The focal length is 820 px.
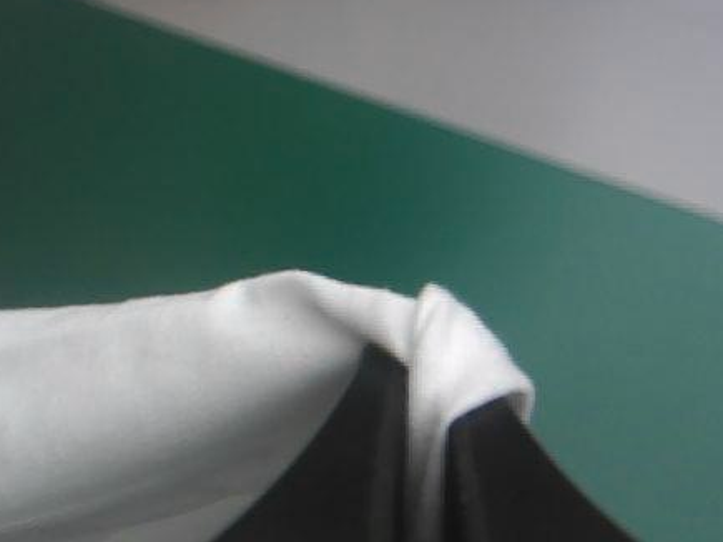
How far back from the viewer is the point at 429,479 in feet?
0.343

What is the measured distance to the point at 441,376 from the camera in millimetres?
107

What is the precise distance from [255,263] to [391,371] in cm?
57.3

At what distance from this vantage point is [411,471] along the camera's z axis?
105 millimetres

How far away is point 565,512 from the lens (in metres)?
0.078

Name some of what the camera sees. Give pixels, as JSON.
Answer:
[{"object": "T-shirt", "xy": [133, 393]}]

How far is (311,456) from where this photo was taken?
3.52 inches

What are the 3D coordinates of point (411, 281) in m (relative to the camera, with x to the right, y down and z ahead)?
(0.040, 0.009, 0.662)

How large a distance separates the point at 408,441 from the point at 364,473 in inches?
0.65

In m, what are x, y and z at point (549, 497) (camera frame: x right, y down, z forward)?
(0.018, 0.022, 0.081)

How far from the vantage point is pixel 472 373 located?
4.26 inches

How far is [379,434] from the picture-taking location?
0.093 metres

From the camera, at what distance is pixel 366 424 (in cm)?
9.5

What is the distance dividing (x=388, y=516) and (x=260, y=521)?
0.039 ft
